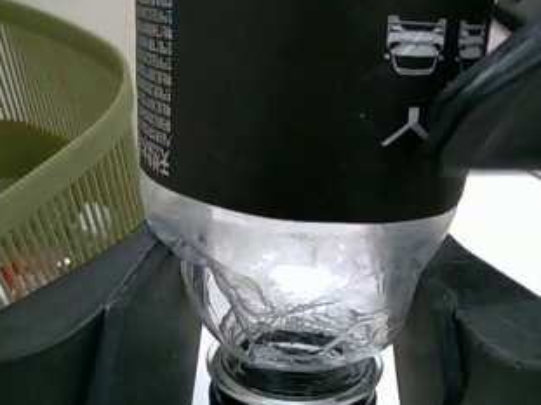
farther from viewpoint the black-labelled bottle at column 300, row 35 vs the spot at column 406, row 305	The spot at column 406, row 305
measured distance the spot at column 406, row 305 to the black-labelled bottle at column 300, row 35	5 centimetres
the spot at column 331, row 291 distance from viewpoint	11 centimetres
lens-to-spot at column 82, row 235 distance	38 centimetres
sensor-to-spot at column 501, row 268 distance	64 centimetres
